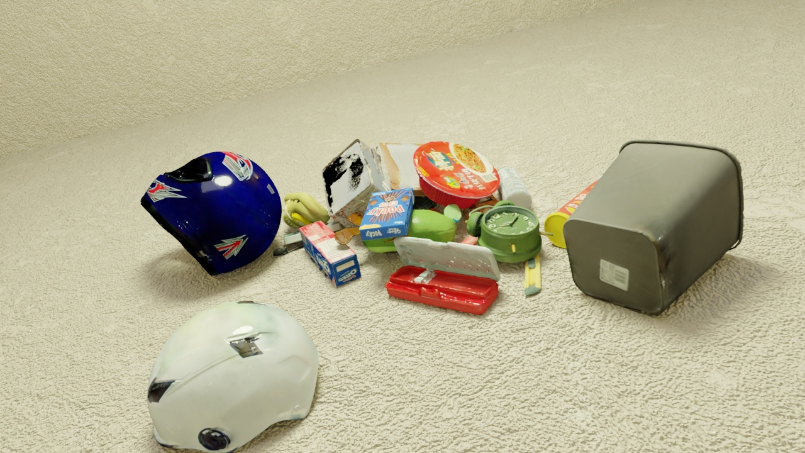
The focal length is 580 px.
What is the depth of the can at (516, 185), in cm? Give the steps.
Edge pixels: (508, 167), (518, 205)
Real size across the line of sight ≈ 8.8 cm
Size in pixels = √((518 − 508)² + (205 − 167)²) = 39 px
Distance from the camera = focal length × real size / size in pixels = 580 × 8.8 / 39 = 130.9 cm
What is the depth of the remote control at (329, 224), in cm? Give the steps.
Edge pixels: (282, 240), (338, 223)
Real size across the line of sight ≈ 13.2 cm
Size in pixels = √((338 − 282)² + (240 − 223)²) = 59 px
Distance from the camera = focal length × real size / size in pixels = 580 × 13.2 / 59 = 129.8 cm
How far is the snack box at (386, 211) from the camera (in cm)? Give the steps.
Edge pixels: (362, 216), (411, 216)
Real size across the line of sight ≈ 9.2 cm
Size in pixels = 411 − 362 = 49 px
Distance from the camera = focal length × real size / size in pixels = 580 × 9.2 / 49 = 108.9 cm
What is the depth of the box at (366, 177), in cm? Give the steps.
Edge pixels: (329, 213), (392, 157)
Real size across the line of sight ≈ 19.1 cm
Size in pixels = √((392 − 329)² + (213 − 157)²) = 84 px
Distance from the camera = focal length × real size / size in pixels = 580 × 19.1 / 84 = 131.9 cm
